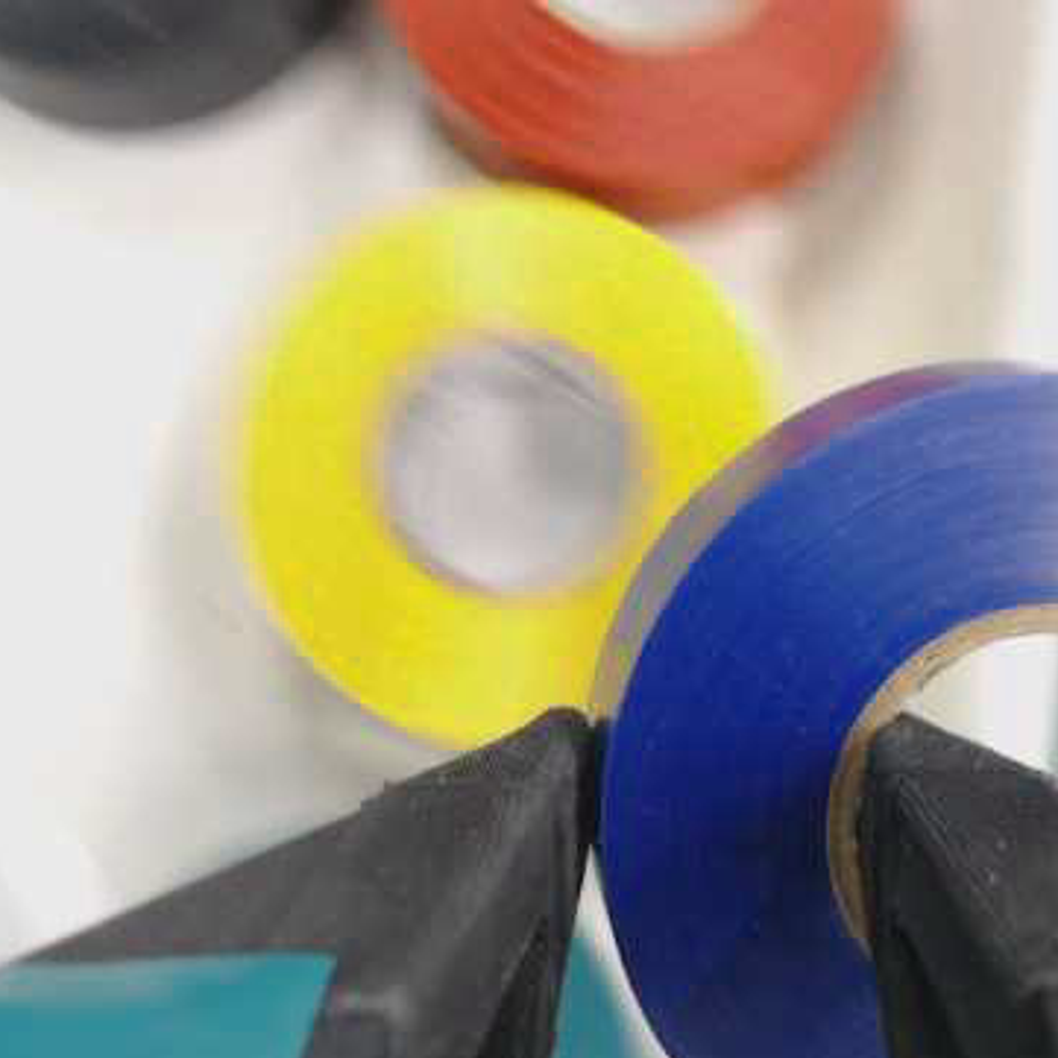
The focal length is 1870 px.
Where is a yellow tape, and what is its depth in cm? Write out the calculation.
Pixel: (449, 660)
Endpoints: (328, 676), (626, 222)
Size in the image = √((626 − 328)² + (676 − 222)²) = 543 px
Physical size ≈ 7.2 cm
Distance = focal length × physical size / size in the image = 1870 × 7.2 / 543 = 24.8 cm
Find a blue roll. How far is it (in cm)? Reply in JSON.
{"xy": [945, 511], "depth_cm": 13.1}
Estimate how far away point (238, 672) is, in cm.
26.2
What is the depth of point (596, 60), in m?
0.255
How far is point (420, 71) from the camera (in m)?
0.256
